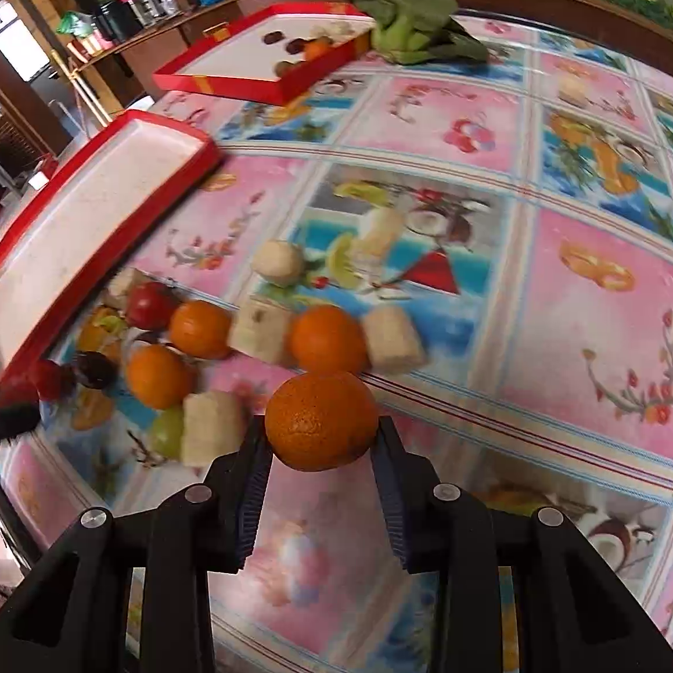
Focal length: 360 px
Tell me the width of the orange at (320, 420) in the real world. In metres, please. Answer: Something like 0.036 m.
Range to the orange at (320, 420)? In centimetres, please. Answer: Close to 10.4 cm.
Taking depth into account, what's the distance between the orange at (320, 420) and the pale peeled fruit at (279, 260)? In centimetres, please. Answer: Somewhere around 11.4 cm.
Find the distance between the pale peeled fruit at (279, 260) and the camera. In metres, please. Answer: It's 0.194 m away.
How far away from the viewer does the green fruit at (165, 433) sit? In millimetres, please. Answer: The green fruit at (165, 433) sits about 164 mm away.
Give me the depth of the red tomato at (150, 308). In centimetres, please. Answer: Its depth is about 20.1 cm.
